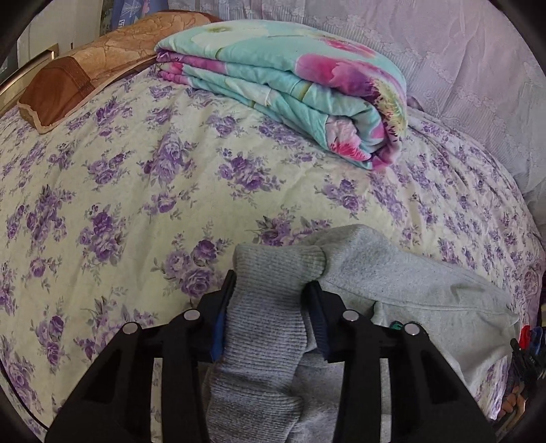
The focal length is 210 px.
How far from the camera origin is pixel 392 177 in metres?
0.265

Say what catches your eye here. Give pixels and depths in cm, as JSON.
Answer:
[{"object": "flowered bedspread", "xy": [137, 191], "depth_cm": 15.4}, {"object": "folded quilt", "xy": [290, 78], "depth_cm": 21.6}]

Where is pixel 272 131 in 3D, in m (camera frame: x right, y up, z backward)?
(0.002, 0.114, -0.240)

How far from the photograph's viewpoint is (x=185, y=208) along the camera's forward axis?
0.157 metres

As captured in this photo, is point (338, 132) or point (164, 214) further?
point (338, 132)

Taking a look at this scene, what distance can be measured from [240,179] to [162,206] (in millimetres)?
73

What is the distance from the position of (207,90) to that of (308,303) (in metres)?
0.316

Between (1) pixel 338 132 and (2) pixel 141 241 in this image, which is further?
(1) pixel 338 132

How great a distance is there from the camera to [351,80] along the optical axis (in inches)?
7.29

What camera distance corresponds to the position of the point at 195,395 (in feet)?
0.134

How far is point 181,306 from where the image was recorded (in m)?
0.122

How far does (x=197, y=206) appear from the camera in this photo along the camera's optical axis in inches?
6.32

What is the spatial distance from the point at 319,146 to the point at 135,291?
0.245 metres

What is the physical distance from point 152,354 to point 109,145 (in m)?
0.221

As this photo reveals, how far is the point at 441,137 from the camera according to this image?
37.1cm

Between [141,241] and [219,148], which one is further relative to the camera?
[219,148]

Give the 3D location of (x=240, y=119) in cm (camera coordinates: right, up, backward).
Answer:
(-3.8, 13.0, -23.6)

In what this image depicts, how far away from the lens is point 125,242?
0.131m
